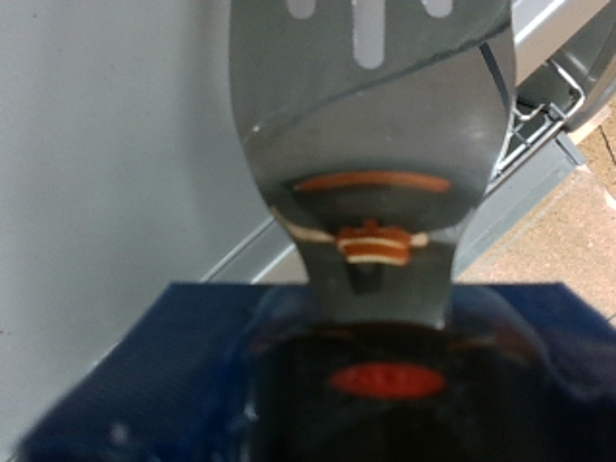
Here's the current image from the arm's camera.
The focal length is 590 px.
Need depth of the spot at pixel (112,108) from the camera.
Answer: It's 6.2 in away.
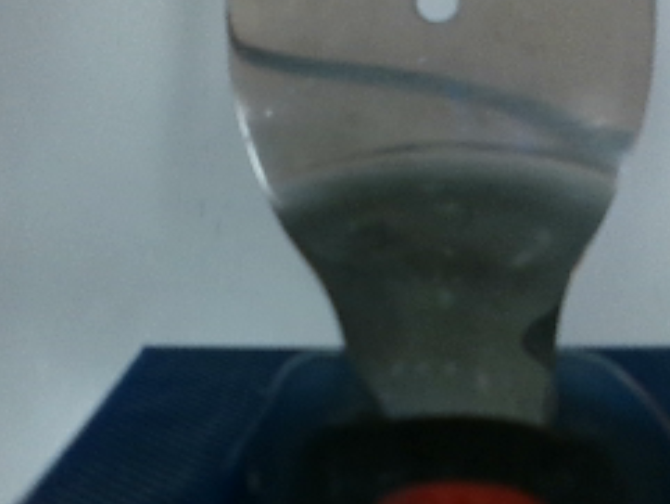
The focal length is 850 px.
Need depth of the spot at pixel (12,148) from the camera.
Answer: It's 7.6 in away.
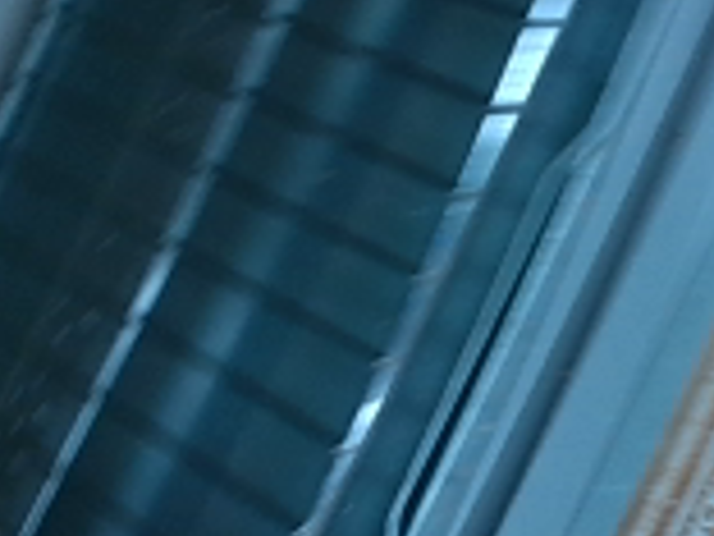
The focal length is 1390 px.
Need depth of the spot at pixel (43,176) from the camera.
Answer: It's 15.2 in away.
